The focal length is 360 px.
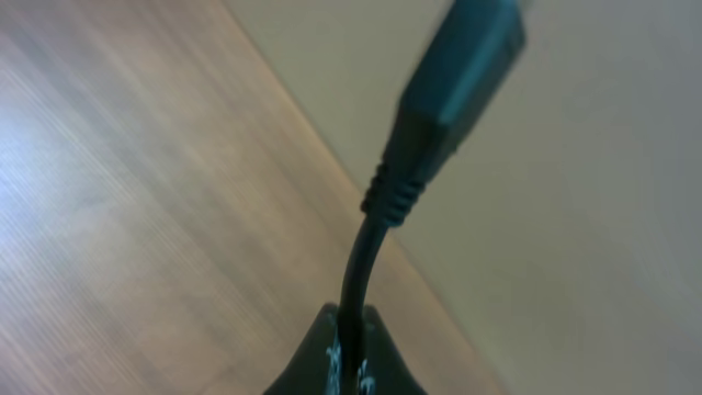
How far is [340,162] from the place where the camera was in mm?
509

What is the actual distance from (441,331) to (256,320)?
290mm

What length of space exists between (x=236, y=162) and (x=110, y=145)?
117mm

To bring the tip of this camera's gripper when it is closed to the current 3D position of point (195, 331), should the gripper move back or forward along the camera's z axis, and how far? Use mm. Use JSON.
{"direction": "forward", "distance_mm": 185}

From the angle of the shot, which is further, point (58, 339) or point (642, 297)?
point (642, 297)

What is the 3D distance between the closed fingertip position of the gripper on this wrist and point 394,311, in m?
0.376

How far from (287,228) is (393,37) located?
24.8 cm

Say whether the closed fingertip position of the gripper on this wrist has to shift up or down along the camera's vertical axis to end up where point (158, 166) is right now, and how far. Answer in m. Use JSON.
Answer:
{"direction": "up", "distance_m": 0.063}

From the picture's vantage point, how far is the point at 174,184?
1.061ft

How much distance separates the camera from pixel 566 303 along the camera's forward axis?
43.9 centimetres

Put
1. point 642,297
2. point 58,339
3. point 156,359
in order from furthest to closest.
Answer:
point 642,297 → point 156,359 → point 58,339

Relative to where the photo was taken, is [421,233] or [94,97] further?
[421,233]

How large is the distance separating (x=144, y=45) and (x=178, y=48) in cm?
3.7

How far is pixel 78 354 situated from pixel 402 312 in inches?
13.35

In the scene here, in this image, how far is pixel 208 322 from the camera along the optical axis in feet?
0.955

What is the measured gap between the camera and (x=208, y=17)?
457mm

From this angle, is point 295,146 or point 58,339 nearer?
point 58,339

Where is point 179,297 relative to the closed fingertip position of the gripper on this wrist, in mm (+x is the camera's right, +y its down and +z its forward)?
(-137, 46, 188)

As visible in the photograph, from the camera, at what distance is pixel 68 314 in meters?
0.231

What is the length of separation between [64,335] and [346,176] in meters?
0.353

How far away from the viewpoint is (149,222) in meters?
0.294

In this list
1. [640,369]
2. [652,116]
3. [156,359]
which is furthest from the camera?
[640,369]

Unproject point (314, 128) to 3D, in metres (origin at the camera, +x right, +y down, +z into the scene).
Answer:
(-0.053, -0.098, 0.504)

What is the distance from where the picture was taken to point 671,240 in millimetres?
360

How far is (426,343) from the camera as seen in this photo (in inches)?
18.33

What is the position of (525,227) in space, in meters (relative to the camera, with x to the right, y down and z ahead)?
(0.210, 0.035, 0.425)

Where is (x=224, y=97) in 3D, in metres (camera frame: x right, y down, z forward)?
(-0.148, -0.118, 0.414)
